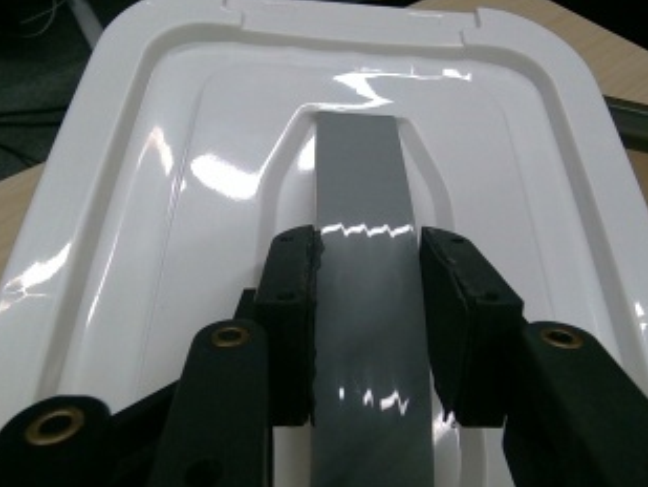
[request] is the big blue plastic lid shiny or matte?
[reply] the big plastic lid is actually white, not blue, and it's shiny.
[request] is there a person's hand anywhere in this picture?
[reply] no, there's no hand in view.
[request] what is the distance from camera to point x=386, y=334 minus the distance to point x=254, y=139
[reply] -47 mm
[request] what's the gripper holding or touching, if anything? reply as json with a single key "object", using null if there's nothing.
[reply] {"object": "grey handle-like strip"}
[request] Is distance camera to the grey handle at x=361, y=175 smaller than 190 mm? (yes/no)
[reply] yes
